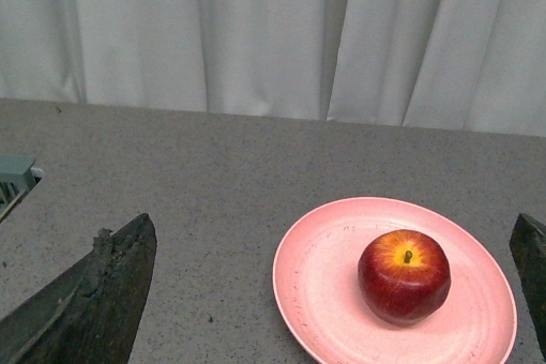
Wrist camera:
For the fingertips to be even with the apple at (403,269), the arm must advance 7 inches.
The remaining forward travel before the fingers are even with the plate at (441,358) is 6 inches.
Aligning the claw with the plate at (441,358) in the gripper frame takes 5 inches to the right and 11 inches down.
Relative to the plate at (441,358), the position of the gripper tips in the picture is higher.
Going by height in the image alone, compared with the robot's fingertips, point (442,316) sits lower.
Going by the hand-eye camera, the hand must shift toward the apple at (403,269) down.
